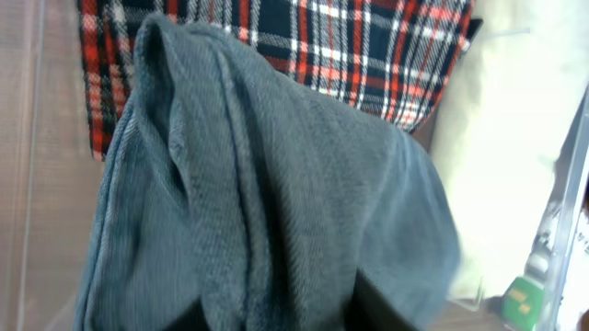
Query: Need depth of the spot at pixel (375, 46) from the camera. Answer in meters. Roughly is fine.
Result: 0.19m.
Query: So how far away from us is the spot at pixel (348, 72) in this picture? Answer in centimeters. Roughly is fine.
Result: 19cm.
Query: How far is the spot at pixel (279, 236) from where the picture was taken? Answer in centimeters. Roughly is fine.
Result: 8cm.
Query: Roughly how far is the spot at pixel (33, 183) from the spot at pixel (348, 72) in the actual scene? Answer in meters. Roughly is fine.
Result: 0.21m.
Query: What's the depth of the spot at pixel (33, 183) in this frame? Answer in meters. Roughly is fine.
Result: 0.18m.
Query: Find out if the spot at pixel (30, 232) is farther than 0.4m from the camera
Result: Nope.
